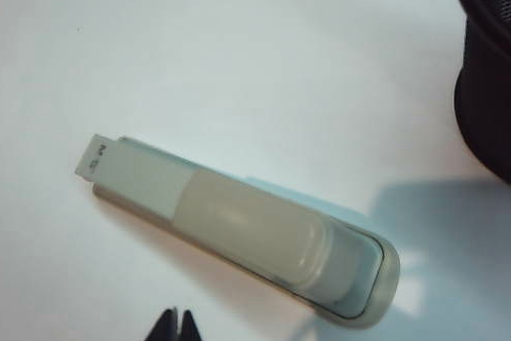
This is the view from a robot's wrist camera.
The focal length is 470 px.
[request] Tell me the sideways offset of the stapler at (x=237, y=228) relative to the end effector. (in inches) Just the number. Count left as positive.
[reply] -0.5
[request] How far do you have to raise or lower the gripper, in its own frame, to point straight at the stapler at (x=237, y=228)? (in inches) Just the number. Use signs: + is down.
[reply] 1.3
